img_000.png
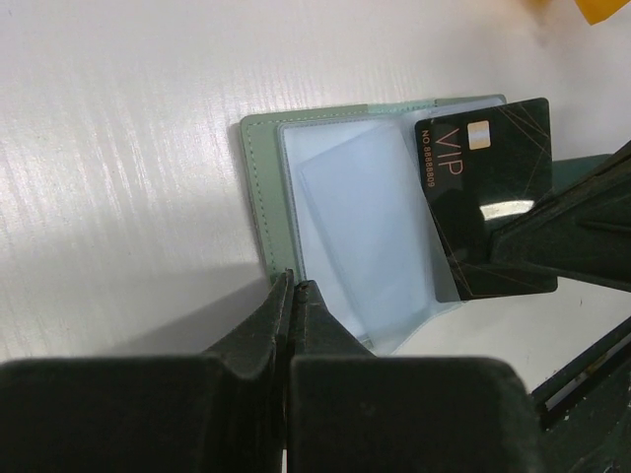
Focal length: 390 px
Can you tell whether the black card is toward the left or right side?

right

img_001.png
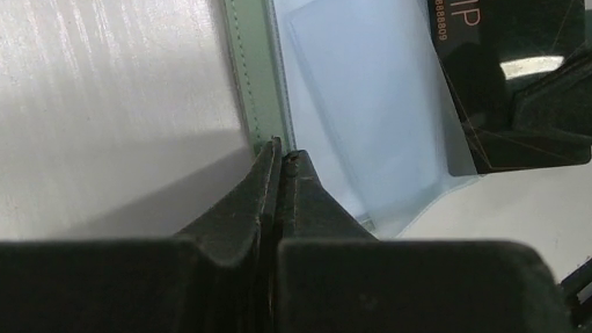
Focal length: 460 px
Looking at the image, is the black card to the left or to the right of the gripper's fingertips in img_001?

right

